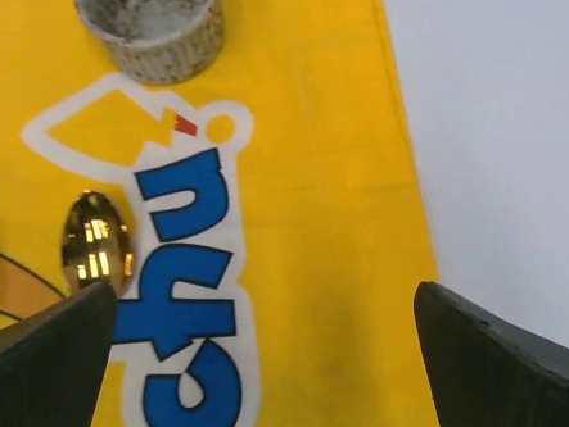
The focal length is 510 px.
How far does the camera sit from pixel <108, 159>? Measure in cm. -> It's about 25.4 centimetres away.
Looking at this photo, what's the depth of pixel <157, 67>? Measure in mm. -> 252 millimetres, roughly.
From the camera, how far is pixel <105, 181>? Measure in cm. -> The depth is 25.0 centimetres.
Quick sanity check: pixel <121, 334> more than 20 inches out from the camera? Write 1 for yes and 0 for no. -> 0
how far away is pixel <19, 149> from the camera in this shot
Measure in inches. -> About 10.2 inches.
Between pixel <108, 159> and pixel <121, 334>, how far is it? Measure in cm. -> Straight line: 8.9 centimetres.
